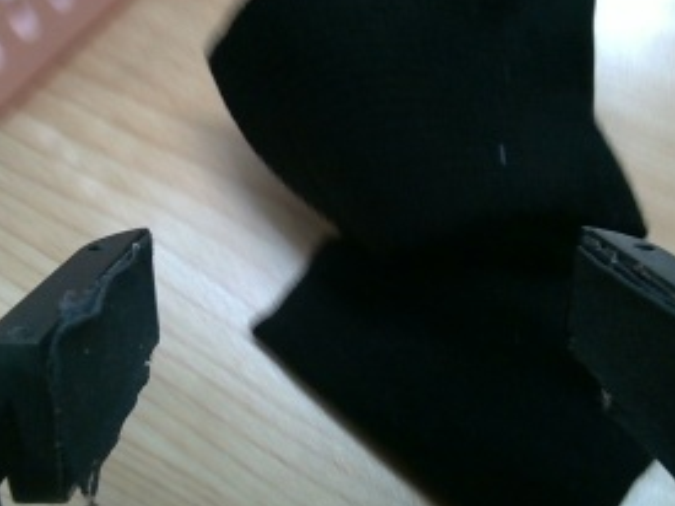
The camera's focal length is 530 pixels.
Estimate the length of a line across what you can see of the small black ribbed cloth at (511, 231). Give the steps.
True size ~ 9.0 cm
Opposite edges: (312, 265), (636, 211)
Size in the image = sqrt((636 - 312)**2 + (265 - 211)**2) = 328 px
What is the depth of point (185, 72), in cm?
18.2
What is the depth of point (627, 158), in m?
0.17
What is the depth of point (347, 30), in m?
0.13
